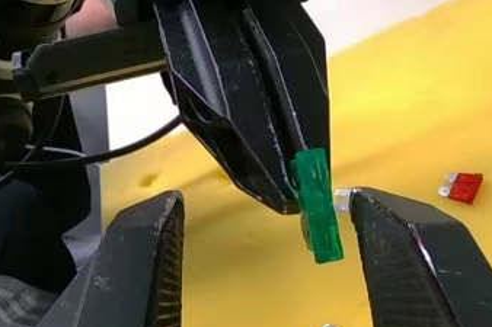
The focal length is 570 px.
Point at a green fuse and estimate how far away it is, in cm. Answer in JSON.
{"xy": [312, 175], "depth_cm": 10.0}
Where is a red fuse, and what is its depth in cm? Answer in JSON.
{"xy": [465, 186], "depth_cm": 30.0}
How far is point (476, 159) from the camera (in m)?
0.315
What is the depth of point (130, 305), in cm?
6.5
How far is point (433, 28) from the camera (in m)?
0.409
